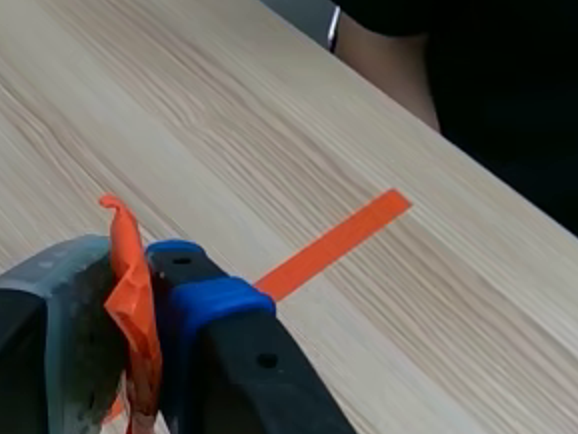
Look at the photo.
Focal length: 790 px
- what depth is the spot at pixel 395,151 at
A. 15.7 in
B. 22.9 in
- B
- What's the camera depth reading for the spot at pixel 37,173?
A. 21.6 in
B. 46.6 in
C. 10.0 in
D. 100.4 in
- A
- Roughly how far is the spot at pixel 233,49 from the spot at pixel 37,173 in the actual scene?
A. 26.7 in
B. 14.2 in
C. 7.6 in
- C
